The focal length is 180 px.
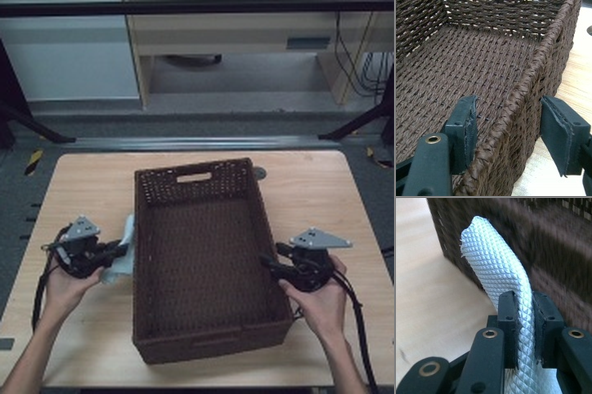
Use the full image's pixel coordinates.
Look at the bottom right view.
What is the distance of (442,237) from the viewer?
0.227 m

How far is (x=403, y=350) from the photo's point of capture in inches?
6.81

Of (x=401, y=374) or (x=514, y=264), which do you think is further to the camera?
(x=401, y=374)

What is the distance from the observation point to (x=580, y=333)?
0.225 ft

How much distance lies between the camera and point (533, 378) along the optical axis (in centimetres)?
7.6

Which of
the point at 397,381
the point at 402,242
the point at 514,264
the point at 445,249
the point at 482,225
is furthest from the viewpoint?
the point at 402,242

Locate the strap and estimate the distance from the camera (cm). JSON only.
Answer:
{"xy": [503, 275], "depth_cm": 10.4}

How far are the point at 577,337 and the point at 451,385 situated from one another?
0.160ft

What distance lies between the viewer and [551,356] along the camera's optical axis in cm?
7.6

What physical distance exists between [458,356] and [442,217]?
0.151 meters

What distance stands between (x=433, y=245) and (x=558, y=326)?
9.47 inches

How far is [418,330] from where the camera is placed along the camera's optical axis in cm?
18.5

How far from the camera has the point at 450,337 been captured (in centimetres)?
18.2

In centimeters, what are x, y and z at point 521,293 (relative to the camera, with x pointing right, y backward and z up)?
(1.5, -9.5, 0.2)

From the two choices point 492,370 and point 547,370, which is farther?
point 547,370

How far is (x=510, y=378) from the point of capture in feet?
0.256

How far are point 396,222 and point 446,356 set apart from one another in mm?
243

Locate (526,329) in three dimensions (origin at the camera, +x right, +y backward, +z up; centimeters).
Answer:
(1.6, -8.4, -1.6)
